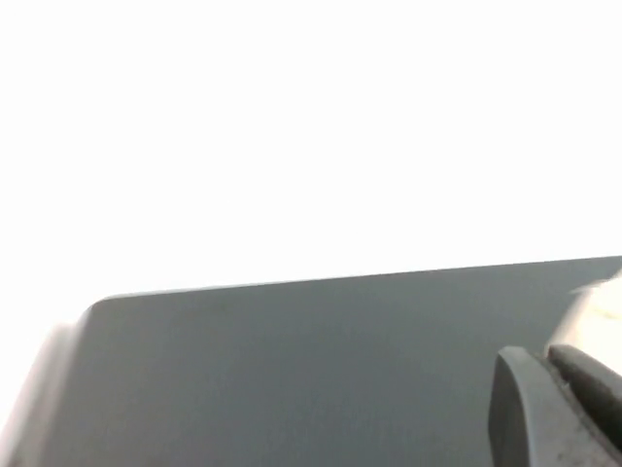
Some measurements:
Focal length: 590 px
> Tell me whether the spot at column 121, row 233 is closer to the camera than the black mat seen at column 292, row 379. Reply YES or NO.
NO
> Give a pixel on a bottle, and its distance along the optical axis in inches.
Not in frame
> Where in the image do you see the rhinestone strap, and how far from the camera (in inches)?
Not found
